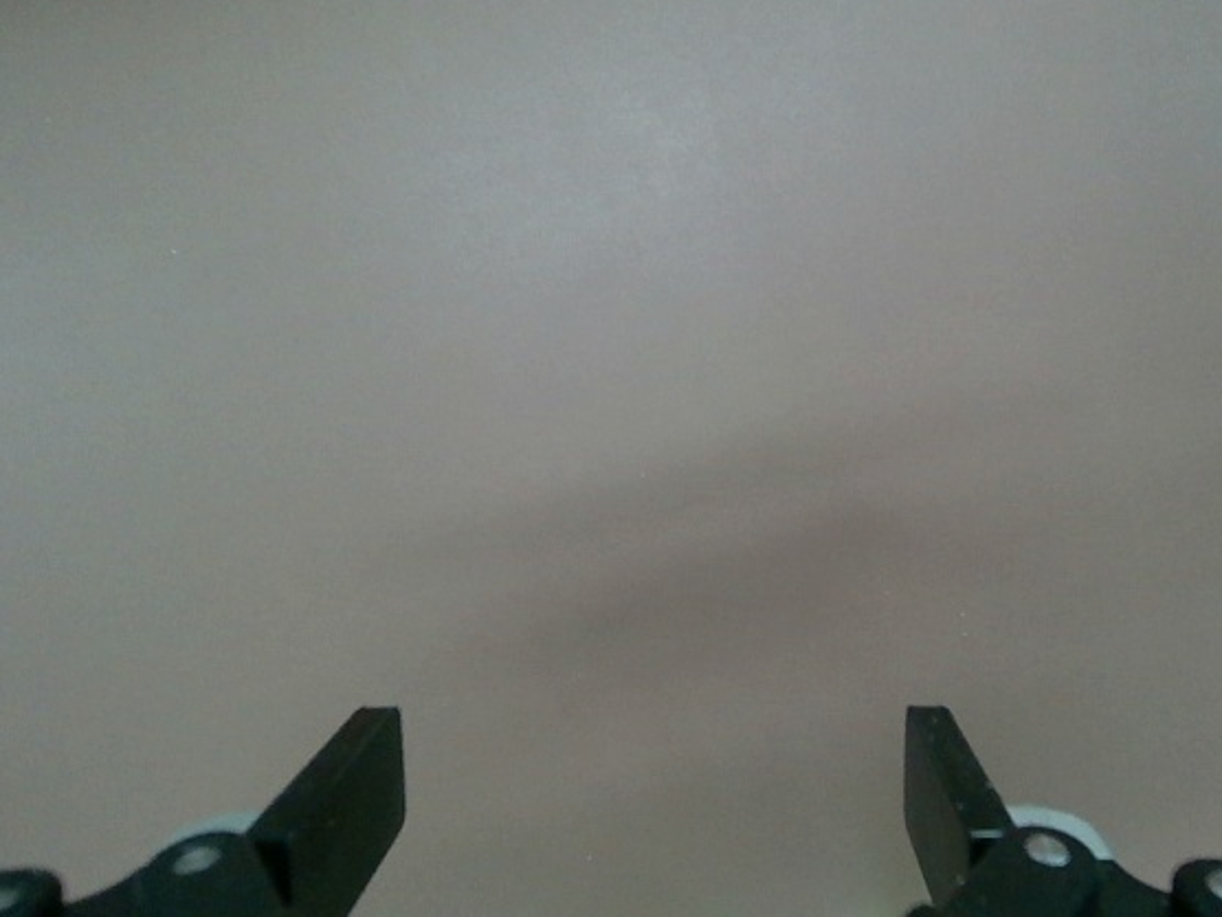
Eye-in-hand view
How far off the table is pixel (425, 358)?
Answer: 0.0 cm
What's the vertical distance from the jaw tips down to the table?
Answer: 44.6 cm
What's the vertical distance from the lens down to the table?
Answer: 59.9 cm
